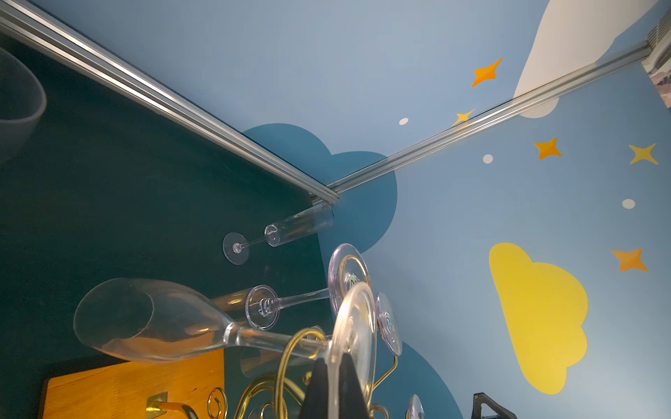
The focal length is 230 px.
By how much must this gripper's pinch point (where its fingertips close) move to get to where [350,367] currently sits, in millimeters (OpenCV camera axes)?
(8, -6, -9)

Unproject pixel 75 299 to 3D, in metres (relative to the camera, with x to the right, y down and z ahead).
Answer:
(-0.320, 0.077, 0.294)

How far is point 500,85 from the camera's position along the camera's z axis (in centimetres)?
57.9

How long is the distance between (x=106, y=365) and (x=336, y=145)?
62.3 centimetres

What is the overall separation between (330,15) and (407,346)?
79.8 centimetres

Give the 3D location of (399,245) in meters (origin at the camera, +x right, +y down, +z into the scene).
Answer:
(0.232, 0.041, 0.789)

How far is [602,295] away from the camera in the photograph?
0.552 metres

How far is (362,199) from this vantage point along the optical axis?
87.0cm

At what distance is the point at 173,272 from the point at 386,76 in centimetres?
53.5

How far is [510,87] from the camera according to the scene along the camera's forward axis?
590 millimetres

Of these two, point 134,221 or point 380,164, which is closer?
point 134,221

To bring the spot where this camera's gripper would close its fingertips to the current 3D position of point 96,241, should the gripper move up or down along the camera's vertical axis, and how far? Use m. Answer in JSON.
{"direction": "up", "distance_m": 0.041}

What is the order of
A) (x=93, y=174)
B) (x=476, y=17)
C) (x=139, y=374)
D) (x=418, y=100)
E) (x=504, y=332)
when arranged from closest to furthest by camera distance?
(x=139, y=374)
(x=93, y=174)
(x=476, y=17)
(x=418, y=100)
(x=504, y=332)

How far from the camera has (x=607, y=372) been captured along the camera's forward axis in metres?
0.538

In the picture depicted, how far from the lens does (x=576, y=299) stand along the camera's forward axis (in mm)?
573

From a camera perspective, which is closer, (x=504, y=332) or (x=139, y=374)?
(x=139, y=374)

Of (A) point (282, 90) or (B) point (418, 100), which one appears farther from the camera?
(B) point (418, 100)

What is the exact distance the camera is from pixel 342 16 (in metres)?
0.359

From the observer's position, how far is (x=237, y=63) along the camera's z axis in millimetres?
393

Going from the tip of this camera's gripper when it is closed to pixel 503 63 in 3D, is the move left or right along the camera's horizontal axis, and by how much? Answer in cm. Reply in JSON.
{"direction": "right", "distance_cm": 37.8}

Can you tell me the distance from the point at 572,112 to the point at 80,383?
106.5 cm

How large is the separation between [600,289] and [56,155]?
105.7cm

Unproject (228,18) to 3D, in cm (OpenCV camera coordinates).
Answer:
(-14.3, -28.2, 33.1)

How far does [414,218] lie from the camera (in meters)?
0.773

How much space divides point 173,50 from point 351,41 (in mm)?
278

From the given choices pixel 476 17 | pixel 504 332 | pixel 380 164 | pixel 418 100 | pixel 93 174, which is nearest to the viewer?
pixel 93 174

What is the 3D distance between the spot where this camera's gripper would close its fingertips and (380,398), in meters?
0.843
